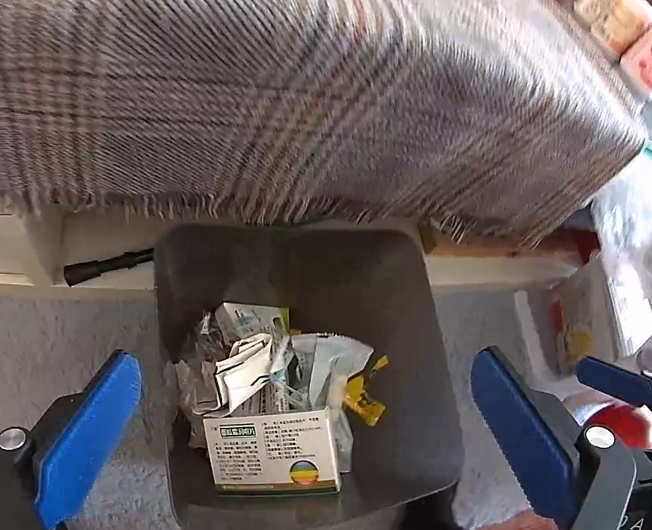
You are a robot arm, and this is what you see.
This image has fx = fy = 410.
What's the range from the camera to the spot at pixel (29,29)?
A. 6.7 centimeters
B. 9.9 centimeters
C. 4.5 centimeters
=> B. 9.9 centimeters
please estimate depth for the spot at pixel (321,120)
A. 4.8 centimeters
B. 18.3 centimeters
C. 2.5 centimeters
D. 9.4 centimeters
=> B. 18.3 centimeters
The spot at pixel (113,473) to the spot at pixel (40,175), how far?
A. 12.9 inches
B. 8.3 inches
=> A. 12.9 inches
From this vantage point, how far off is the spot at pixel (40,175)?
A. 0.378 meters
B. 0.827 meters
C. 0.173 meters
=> C. 0.173 meters
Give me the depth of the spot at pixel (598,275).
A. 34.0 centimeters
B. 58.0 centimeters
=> B. 58.0 centimeters
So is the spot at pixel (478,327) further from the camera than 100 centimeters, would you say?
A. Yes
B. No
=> B. No
